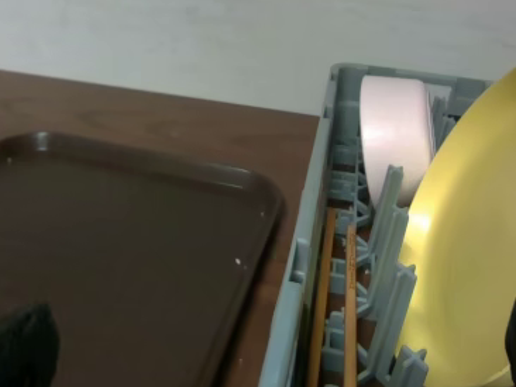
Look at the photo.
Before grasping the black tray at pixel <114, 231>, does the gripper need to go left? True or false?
True
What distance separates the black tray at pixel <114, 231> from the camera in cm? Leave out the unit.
37.5
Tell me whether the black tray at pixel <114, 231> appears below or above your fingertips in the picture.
Above
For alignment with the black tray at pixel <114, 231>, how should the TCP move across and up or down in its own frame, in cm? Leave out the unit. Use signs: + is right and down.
[-13.1, 12.9]
